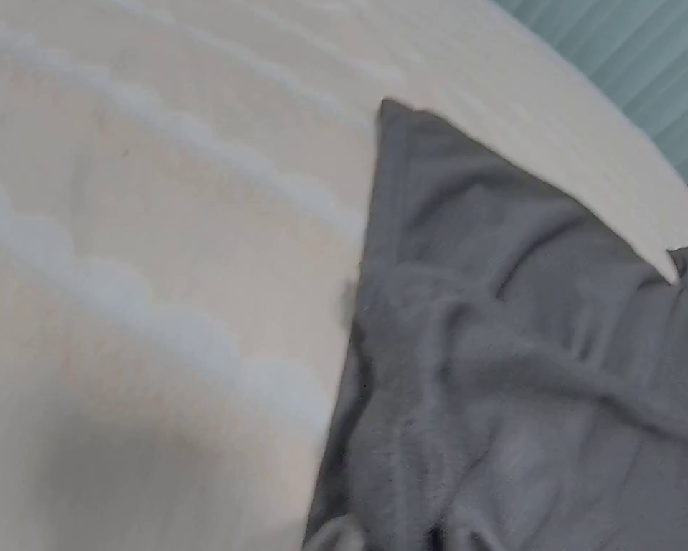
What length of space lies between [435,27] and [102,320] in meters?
0.476

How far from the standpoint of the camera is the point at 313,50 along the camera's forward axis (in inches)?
9.36

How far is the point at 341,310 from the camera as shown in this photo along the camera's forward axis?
128 millimetres

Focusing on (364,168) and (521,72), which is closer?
(364,168)

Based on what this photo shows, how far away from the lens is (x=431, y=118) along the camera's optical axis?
216mm

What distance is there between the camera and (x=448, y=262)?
0.158m

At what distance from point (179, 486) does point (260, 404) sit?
0.031 m

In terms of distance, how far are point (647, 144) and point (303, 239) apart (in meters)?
1.328

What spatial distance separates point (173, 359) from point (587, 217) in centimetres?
28.4

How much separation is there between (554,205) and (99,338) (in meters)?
0.250

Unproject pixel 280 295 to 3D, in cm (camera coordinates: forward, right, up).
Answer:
(12.2, -2.1, -0.6)

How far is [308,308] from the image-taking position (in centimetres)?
12.3

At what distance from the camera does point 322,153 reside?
0.175m

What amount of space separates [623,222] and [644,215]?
0.124 meters

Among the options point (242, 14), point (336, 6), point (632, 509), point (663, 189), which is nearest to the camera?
point (632, 509)

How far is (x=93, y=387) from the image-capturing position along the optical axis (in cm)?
8.4

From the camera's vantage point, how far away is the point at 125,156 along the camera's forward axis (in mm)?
130

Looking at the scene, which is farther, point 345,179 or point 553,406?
point 345,179

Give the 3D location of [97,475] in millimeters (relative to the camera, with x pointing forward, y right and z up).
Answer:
(74, -61, -45)

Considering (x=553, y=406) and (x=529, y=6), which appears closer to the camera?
(x=553, y=406)

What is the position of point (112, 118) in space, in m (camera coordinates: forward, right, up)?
(0.138, -0.094, 0.065)

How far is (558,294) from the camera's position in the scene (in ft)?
0.600

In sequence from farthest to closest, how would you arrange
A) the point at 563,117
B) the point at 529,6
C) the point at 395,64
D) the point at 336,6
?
the point at 529,6 → the point at 563,117 → the point at 336,6 → the point at 395,64
